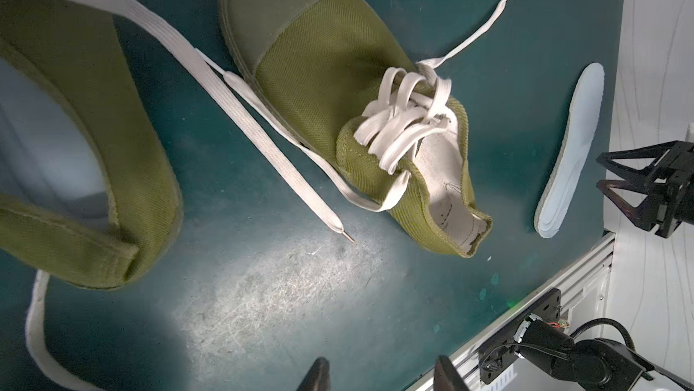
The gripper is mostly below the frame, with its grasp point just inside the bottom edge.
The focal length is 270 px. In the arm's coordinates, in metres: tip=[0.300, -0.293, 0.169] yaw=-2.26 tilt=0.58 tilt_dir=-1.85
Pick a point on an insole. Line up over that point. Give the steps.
Insole: pixel (66, 184)
Spot straight below the gripper: (284, 247)
Offset right in the image ≈ -0.108 m
Offset up in the image ≈ 0.057 m
Image right, in the arm's axes = (cos(yaw), sin(yaw)) = (cos(-2.26), sin(-2.26)) = (-0.636, -0.772)
Image up, in the arm's axes = (-sin(yaw), cos(yaw)) = (0.772, -0.636)
Move = offset right × image right + offset up × image up = -0.108 × (-0.636, -0.772) + 0.057 × (0.772, -0.636) = (0.113, 0.047) m
Goal = tip + move = (0.300, -0.293) + (0.113, 0.047) = (0.413, -0.246) m
Distance to move = √(0.113² + 0.047²) = 0.122 m
Lined up before the move (within 0.02 m)? 0.122 ≥ 0.02, so no
